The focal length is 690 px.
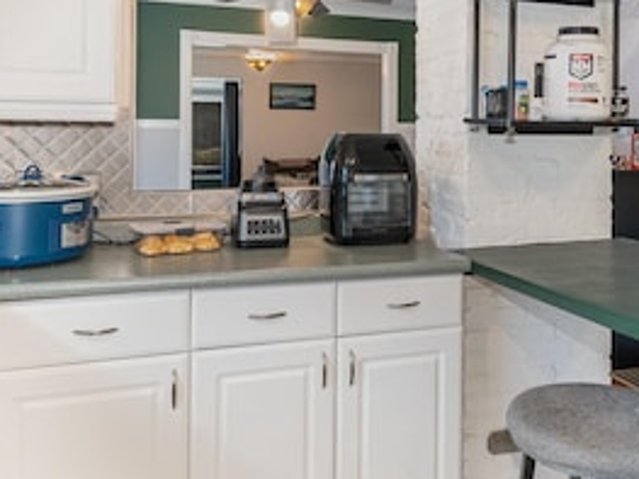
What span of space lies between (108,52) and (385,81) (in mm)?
1669

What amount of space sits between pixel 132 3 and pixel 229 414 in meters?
1.36

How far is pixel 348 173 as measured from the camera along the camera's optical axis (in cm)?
219

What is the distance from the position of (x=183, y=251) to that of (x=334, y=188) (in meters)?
0.50

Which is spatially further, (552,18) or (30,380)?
(552,18)

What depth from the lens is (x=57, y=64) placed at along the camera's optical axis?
6.52 ft

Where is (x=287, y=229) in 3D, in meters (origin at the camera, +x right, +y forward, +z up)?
(-0.09, 2.23, 0.04)

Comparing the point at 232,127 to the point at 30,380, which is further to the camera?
the point at 232,127

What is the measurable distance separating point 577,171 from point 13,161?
1.85 m

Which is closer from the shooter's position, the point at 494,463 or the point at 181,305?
the point at 181,305

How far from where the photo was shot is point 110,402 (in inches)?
71.6

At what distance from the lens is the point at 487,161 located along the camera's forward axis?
2206mm

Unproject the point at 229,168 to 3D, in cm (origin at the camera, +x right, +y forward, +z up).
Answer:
(-34, 271, 29)

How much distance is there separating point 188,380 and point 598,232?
56.9 inches

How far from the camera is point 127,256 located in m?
2.14

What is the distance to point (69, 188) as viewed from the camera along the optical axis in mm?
2025

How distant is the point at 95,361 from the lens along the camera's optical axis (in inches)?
71.0

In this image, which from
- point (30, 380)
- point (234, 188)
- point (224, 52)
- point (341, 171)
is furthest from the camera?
point (224, 52)

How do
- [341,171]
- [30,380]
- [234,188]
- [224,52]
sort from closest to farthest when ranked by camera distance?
[30,380], [341,171], [234,188], [224,52]

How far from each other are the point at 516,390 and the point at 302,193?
1.02 m

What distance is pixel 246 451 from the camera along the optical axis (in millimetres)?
1928

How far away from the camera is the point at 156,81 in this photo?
2733 mm

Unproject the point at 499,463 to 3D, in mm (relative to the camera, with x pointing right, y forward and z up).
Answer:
(595, 2308, -712)
